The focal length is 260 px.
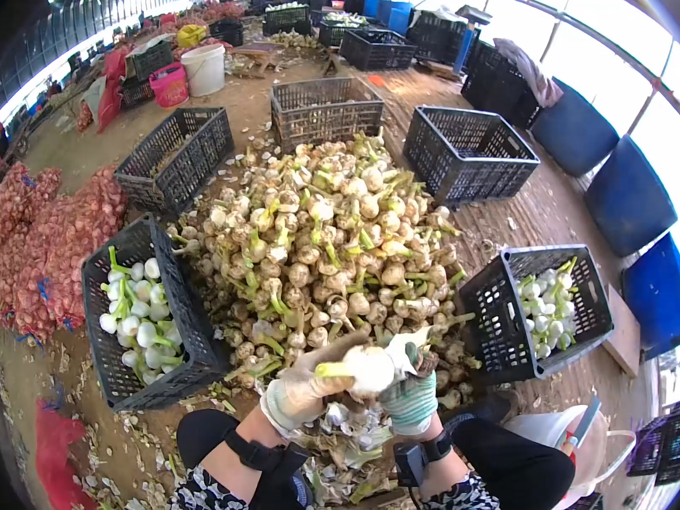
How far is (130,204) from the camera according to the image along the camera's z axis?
0.824m

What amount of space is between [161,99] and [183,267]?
1.269 m

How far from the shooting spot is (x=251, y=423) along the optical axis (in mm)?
246

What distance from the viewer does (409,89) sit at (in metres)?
1.309

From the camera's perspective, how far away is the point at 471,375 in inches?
24.39

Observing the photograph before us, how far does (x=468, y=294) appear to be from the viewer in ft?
2.122

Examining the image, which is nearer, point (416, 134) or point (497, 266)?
point (497, 266)

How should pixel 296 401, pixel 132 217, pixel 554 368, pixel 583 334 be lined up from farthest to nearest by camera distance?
pixel 132 217
pixel 583 334
pixel 554 368
pixel 296 401

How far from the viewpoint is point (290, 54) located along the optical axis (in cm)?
186.1

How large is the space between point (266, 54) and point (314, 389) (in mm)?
2124

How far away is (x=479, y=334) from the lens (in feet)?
2.013

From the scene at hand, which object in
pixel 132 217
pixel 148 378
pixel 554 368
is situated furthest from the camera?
pixel 132 217

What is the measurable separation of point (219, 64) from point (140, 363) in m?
1.777

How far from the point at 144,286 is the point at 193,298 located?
154mm

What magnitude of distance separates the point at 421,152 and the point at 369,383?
81.8cm

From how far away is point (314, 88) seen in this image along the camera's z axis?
1.062 metres

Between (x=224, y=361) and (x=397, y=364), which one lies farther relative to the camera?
(x=224, y=361)

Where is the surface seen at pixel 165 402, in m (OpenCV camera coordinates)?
(-0.495, 0.404, 0.524)

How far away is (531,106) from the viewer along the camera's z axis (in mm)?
1295

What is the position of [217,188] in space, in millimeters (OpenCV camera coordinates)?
(-486, -268, 933)

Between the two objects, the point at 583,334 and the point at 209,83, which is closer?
the point at 583,334

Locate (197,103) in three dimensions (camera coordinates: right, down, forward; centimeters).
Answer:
(-92.0, -98.5, 129.3)

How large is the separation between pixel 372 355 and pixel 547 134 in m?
1.929
